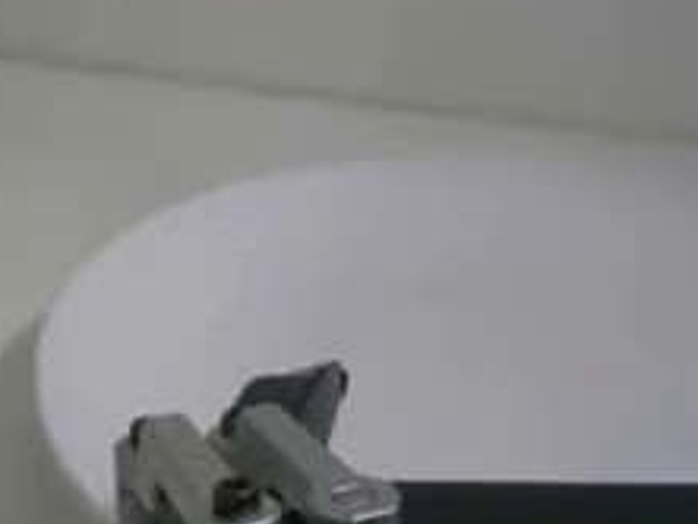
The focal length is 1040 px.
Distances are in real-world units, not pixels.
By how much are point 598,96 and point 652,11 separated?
2.42 inches

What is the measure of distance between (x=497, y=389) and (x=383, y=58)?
0.34 meters

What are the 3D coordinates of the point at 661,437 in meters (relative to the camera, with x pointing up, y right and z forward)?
(-0.054, 0.097, 0.318)

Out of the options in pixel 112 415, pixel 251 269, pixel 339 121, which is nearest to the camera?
pixel 112 415

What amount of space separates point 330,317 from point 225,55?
321 mm

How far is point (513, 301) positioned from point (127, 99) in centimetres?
31.2

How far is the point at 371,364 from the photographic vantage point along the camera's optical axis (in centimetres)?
34.4

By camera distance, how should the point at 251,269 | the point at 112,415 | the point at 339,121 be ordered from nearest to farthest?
the point at 112,415 → the point at 251,269 → the point at 339,121

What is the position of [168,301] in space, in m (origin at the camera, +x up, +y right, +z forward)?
(-0.012, -0.056, 0.347)

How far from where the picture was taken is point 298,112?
607mm

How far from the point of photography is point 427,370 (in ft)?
1.13

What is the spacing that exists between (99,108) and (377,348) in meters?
0.30

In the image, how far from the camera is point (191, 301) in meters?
0.35

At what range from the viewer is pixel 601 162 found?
569 millimetres

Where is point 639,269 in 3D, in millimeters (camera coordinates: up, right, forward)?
(-3, 118, 411)

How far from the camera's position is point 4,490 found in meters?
0.29

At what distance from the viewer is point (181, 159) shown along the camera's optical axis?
52.2 centimetres

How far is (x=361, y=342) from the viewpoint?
0.36 meters

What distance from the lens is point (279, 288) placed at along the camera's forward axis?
0.37m

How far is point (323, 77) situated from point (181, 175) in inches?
6.57

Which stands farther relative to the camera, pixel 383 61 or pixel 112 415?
pixel 383 61

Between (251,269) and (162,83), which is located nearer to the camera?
(251,269)
